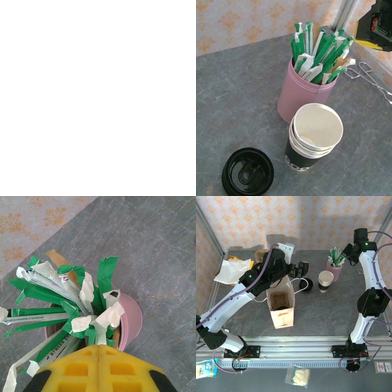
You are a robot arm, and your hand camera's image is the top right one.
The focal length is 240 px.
Quick one: fingertip distance to the pink straw cup @ (304, 96)?
A. 22 cm
B. 38 cm
B
Gripper needs to go left or right to reach the takeout coffee cup @ (313, 137)?
A. left
B. right
B
How much approach distance remains between the fingertips and the takeout coffee cup @ (313, 137)?
A. 25 cm
B. 14 cm
C. 44 cm
A
